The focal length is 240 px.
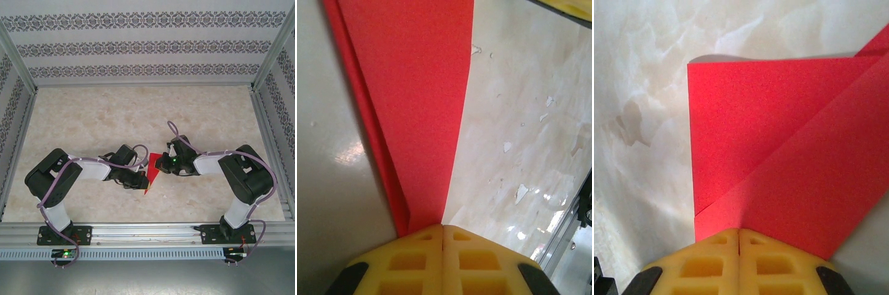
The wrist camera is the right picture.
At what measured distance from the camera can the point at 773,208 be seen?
0.255 ft

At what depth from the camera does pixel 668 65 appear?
0.10m

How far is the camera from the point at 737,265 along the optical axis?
6.5 centimetres

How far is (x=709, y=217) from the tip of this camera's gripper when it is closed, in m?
0.02

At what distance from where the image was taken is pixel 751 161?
8.0 centimetres

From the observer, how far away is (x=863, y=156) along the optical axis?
0.182 feet

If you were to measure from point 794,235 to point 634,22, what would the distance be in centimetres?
11.9

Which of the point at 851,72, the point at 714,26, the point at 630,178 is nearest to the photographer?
the point at 851,72

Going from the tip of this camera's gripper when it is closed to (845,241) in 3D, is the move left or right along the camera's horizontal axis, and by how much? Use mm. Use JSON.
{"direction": "right", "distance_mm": 29}

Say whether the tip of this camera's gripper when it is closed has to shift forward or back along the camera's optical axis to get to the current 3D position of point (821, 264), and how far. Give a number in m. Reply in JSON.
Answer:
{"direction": "back", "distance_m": 0.028}

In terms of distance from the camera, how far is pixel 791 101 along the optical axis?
0.07 metres

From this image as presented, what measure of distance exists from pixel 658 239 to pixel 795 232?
0.375 ft

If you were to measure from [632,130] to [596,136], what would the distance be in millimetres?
83

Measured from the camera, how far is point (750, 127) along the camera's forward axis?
0.08 m

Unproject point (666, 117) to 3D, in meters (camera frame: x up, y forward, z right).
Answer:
(0.014, 0.114, -0.035)

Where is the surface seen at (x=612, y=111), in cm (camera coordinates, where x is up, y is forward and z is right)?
(2.5, 16.4, -8.9)

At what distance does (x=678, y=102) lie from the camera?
0.10 metres

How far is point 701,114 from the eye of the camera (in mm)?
93

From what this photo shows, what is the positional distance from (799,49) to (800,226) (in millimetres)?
50

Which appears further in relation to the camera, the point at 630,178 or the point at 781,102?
the point at 630,178

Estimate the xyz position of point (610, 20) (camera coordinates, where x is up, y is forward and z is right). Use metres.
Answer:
(0.072, 0.135, -0.074)

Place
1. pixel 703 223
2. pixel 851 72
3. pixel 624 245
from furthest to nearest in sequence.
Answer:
1. pixel 624 245
2. pixel 703 223
3. pixel 851 72

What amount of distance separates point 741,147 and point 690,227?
0.06m

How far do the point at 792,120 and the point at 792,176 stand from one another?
0.02m

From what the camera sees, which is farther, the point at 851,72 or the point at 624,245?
the point at 624,245

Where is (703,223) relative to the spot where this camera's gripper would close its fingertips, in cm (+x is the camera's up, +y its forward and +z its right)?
(0.2, 1.5, -1.6)

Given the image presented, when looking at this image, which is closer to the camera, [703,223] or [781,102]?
[781,102]
